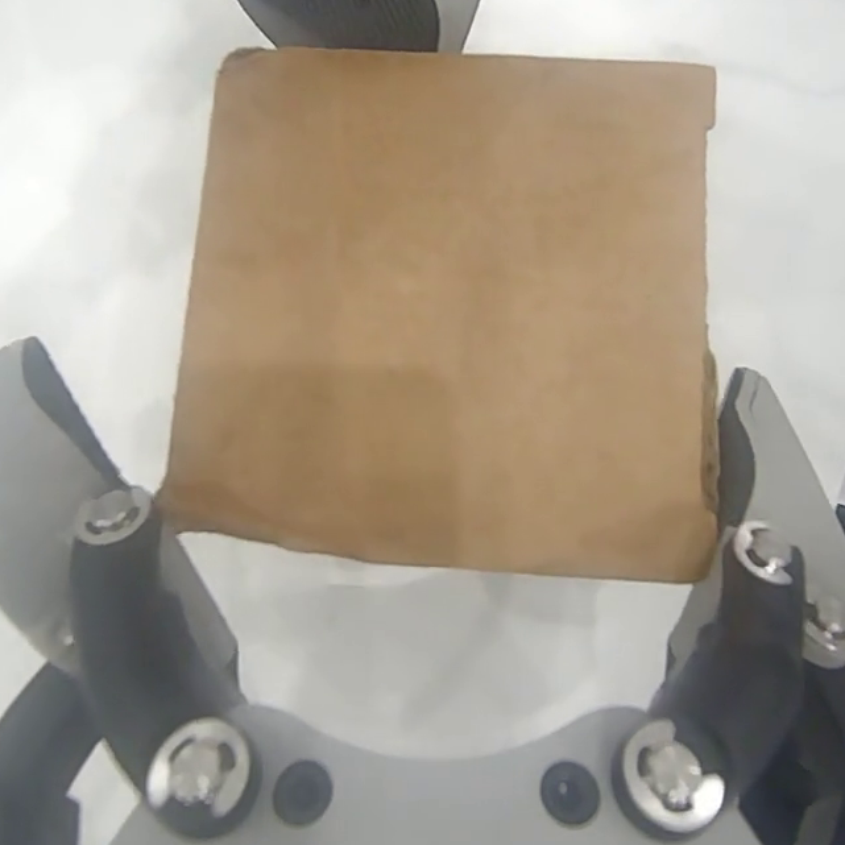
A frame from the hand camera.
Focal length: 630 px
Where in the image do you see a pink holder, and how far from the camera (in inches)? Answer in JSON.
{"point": null, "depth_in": null}
